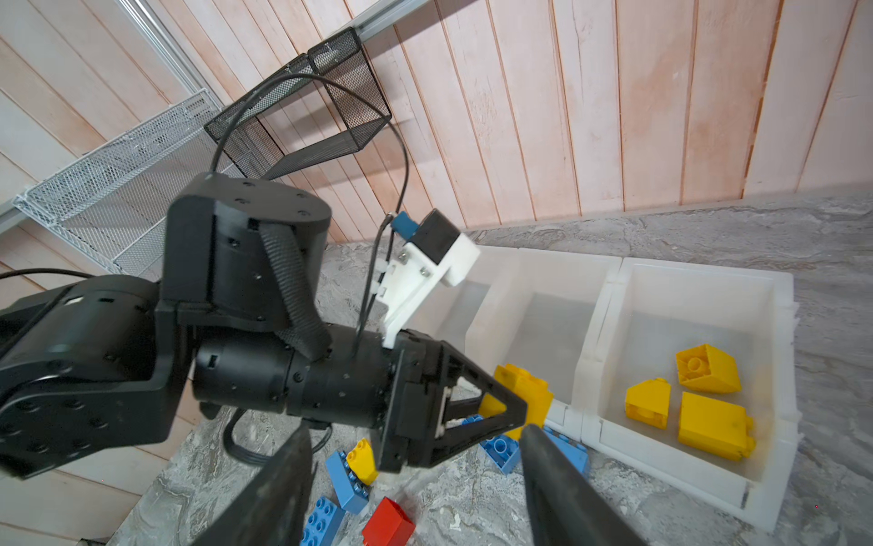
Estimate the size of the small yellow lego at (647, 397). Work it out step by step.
Actual size ≈ 3.8 cm
Opposite edges: (645, 422), (649, 380)
Size in the image = √((649 − 645)² + (422 − 380)²) = 42 px
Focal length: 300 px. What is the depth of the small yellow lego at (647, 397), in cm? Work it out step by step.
Depth = focal length × actual size / size in the image = 300 × 3.8 / 42 = 27.1 cm
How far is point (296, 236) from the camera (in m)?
0.141
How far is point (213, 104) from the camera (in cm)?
69.2
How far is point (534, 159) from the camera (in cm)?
52.0
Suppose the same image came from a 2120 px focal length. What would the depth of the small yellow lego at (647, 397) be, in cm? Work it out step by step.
Depth = focal length × actual size / size in the image = 2120 × 3.8 / 42 = 191.8 cm
